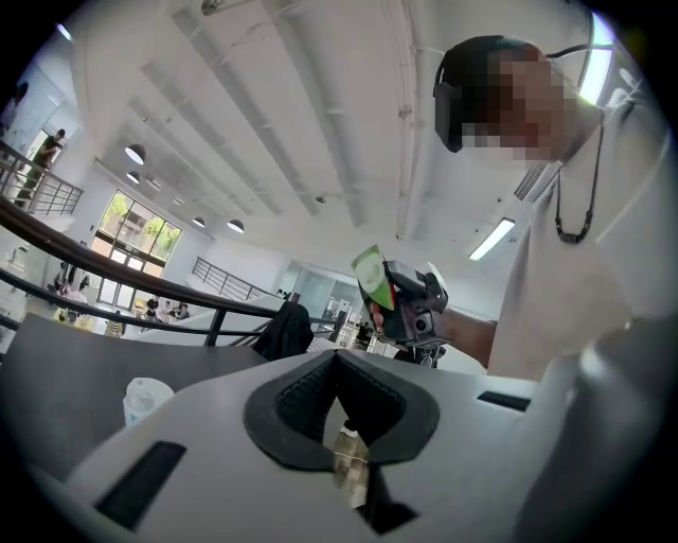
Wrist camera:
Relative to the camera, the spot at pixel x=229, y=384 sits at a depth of 60 millimetres.
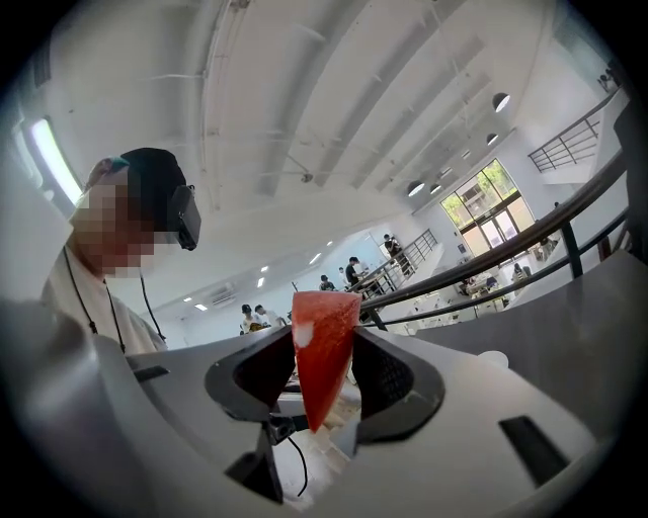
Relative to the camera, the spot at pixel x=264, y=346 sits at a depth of 75 millimetres.
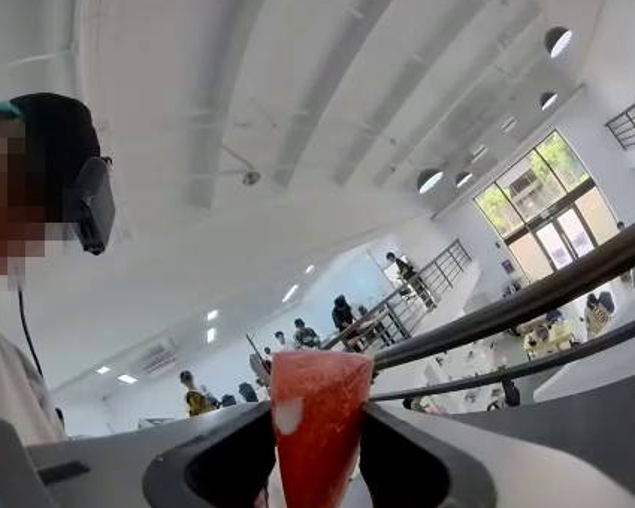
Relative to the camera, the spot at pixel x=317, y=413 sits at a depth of 74 millimetres.
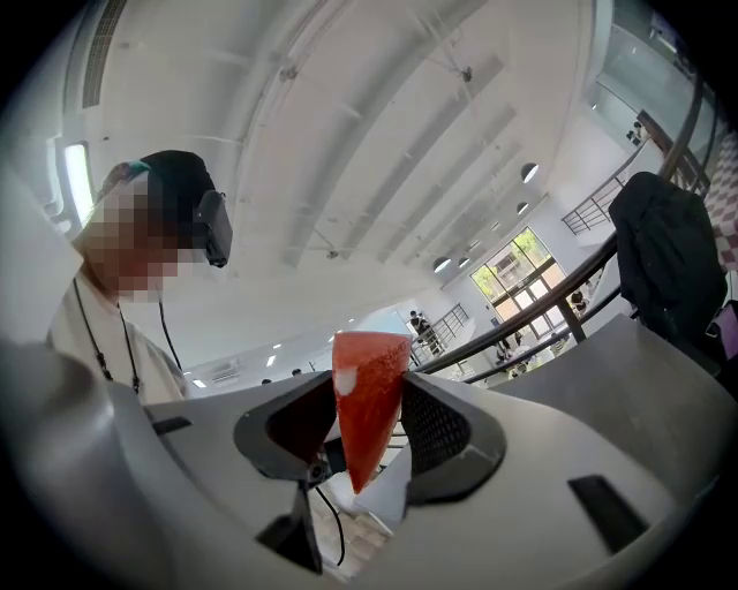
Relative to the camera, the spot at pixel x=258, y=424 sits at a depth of 55 millimetres.
